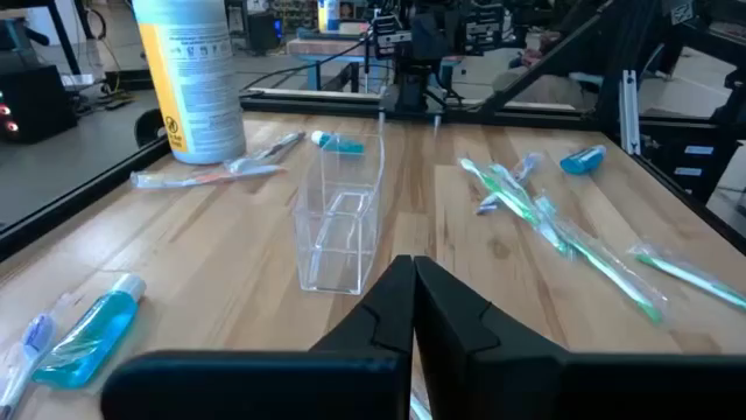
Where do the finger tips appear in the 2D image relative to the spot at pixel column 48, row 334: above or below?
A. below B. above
B
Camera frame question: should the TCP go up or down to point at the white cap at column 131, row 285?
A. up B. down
B
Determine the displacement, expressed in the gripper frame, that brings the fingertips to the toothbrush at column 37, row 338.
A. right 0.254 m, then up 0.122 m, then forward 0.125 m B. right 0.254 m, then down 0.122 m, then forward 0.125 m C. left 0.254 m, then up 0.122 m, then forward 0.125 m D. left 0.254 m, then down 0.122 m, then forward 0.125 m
D
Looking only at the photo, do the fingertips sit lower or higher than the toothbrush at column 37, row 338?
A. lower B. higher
B
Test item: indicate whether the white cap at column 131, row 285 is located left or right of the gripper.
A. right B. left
B
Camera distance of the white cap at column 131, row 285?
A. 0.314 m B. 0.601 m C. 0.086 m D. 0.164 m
A
